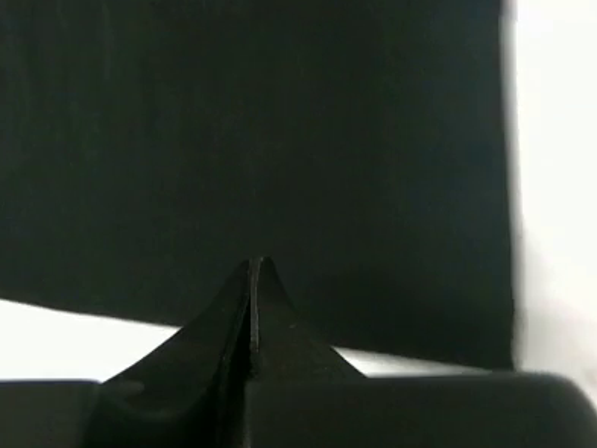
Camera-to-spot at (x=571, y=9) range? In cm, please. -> In camera coordinates, the spot at (x=571, y=9) has a depth of 17.6 cm.
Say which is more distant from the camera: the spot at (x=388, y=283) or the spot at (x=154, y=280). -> Between the spot at (x=388, y=283) and the spot at (x=154, y=280), the object deeper in the scene is the spot at (x=154, y=280).
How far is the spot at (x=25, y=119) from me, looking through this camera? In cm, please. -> The spot at (x=25, y=119) sits 31.0 cm from the camera.
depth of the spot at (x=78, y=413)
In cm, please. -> From the viewpoint of this photo, the spot at (x=78, y=413) is 3.3 cm away.
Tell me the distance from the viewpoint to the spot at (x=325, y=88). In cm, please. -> The spot at (x=325, y=88) is at a depth of 21.8 cm.
